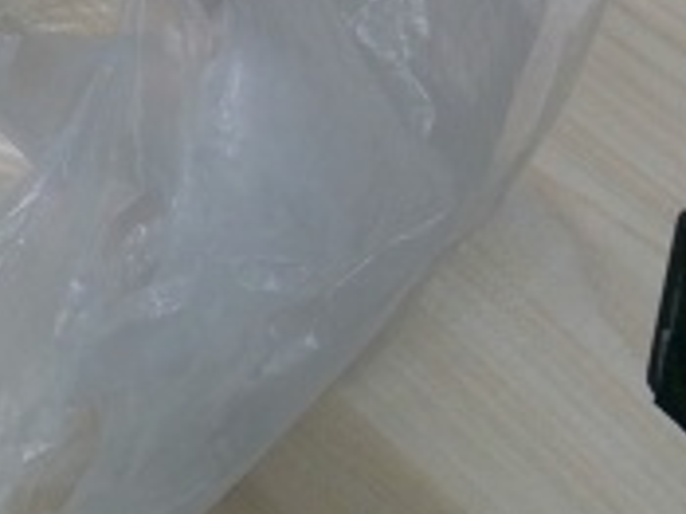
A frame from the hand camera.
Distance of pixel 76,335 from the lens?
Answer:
18.3 cm
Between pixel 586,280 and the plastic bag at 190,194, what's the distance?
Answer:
9.1 cm
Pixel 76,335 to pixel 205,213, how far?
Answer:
3.9 cm
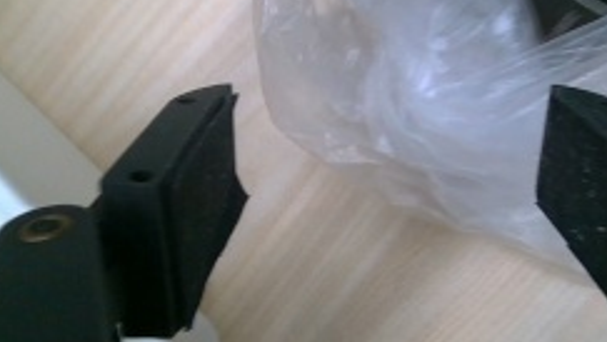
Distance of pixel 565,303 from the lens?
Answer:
16.3 cm
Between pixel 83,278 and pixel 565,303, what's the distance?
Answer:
14.7 cm
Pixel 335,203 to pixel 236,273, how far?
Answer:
3.9 cm
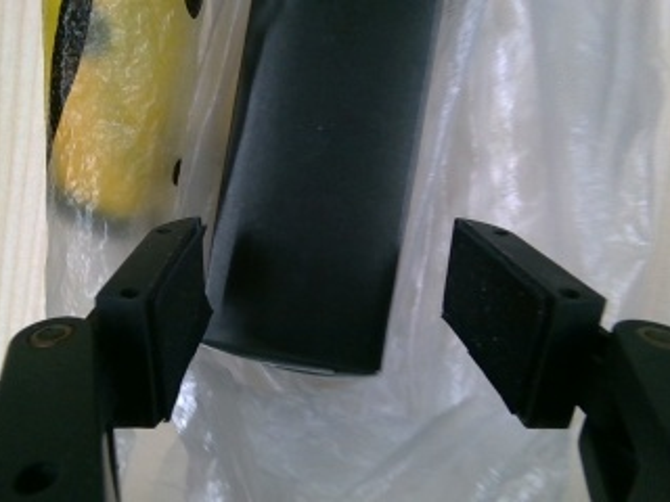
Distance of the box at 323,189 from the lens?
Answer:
11.1 cm
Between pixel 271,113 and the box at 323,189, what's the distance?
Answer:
2.3 cm
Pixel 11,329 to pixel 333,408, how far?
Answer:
13.2 cm
